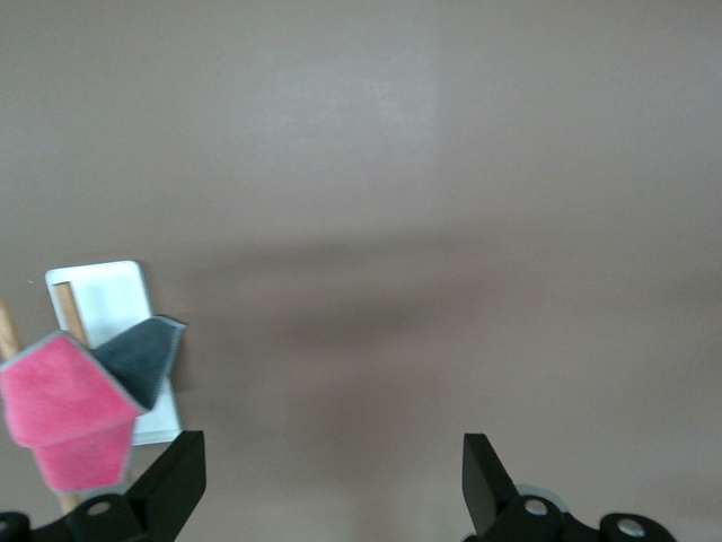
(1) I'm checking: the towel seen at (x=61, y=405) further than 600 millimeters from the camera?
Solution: no
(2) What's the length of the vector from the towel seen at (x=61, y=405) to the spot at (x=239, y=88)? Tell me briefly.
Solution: About 357 millimeters, straight-line.
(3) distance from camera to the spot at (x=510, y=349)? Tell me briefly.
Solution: That's 553 millimeters.
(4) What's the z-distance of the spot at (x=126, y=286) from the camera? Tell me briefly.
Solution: The depth is 513 millimeters.
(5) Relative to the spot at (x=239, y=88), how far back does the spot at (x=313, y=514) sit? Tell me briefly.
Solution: The spot at (x=313, y=514) is 145 millimeters farther back.
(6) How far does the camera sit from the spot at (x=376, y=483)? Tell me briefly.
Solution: 599 millimeters.
